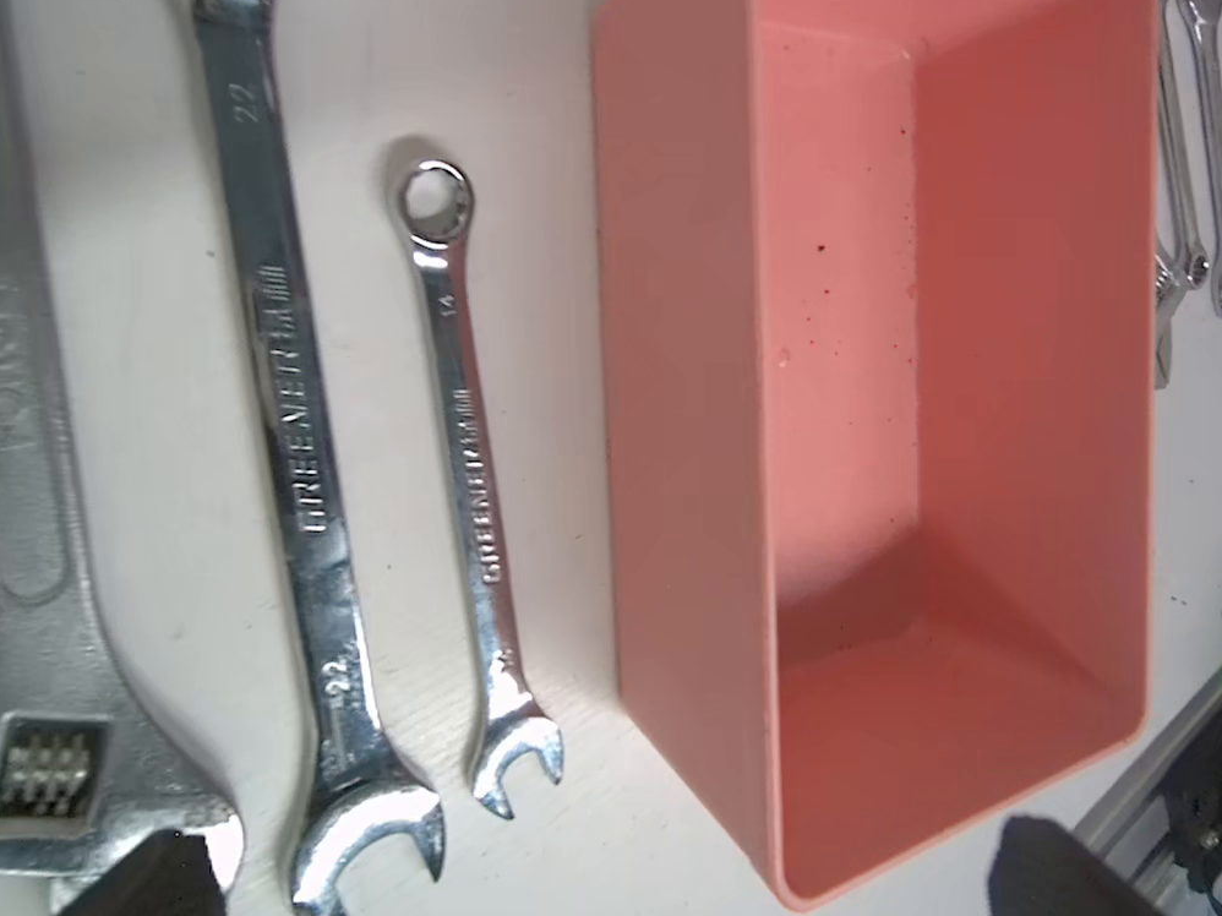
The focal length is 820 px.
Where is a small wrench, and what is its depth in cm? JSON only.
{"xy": [432, 184], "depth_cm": 22.1}
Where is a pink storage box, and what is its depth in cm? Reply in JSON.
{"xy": [873, 52], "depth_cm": 29.4}
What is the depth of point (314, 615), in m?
0.209
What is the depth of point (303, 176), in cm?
20.6
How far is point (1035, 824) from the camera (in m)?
0.089
